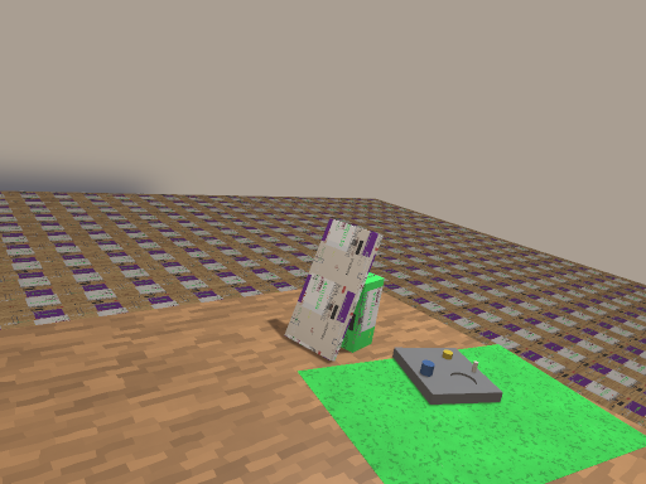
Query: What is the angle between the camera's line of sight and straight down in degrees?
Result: 75 deg.
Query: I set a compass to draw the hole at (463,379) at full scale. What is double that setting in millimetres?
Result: 42 mm.
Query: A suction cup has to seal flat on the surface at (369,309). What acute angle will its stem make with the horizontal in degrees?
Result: 0 deg.
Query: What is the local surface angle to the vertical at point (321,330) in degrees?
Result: 20 deg.
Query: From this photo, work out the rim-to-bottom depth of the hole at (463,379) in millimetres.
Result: 4 mm.
